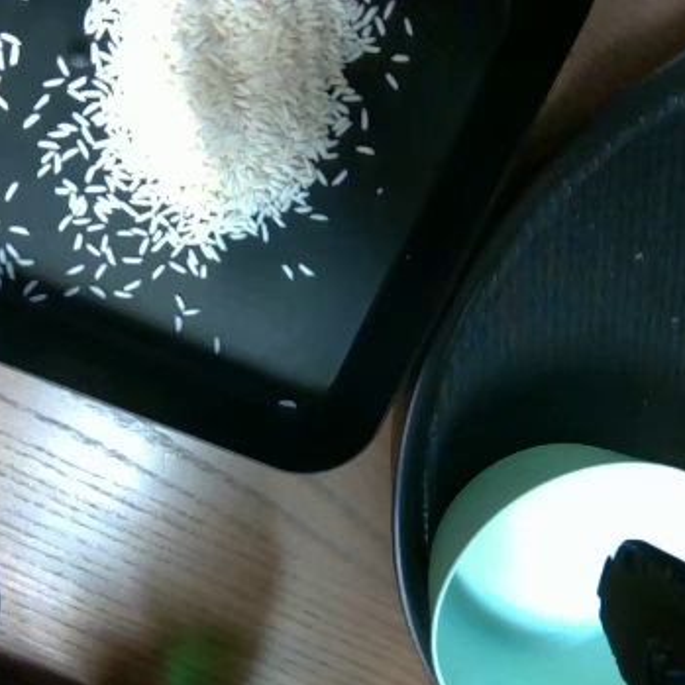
would 2 inches of forward travel leave the gripper short of the light-blue cup at [495, 662]
Return a boolean.
true
am i left of the light-blue cup at [495, 662]
Return a boolean.
true
